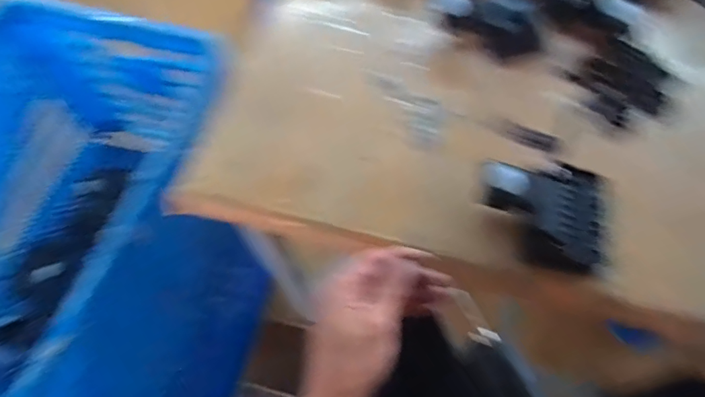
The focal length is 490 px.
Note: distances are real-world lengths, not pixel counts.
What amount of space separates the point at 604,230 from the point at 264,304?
0.726 m

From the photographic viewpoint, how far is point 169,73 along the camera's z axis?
2.679ft

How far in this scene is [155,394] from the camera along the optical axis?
0.818 metres

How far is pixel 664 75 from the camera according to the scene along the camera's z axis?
0.572 metres

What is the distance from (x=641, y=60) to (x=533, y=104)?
135 millimetres

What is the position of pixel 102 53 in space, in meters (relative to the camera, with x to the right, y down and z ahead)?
(-0.414, -0.240, 0.806)

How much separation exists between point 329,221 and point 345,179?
5.4 centimetres

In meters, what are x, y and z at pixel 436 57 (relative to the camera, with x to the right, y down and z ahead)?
(0.103, -0.173, 0.596)

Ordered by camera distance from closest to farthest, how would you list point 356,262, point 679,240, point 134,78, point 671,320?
point 356,262, point 671,320, point 679,240, point 134,78

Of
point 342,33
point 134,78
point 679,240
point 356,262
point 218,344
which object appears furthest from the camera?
point 218,344

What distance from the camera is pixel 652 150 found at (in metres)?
0.533

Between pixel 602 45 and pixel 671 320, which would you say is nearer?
pixel 671 320

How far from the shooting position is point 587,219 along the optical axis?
0.476 metres

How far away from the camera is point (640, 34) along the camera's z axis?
574 millimetres

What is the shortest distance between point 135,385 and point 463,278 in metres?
0.579

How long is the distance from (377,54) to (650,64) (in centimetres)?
32.4

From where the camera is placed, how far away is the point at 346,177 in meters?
0.572

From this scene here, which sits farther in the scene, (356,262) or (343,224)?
(343,224)

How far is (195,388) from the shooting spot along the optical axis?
94.5cm

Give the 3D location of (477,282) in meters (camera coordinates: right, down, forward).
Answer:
(0.127, 0.085, 0.497)

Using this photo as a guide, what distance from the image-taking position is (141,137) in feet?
3.440

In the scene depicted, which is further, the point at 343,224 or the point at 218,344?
the point at 218,344

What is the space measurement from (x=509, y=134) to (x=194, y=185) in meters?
0.349
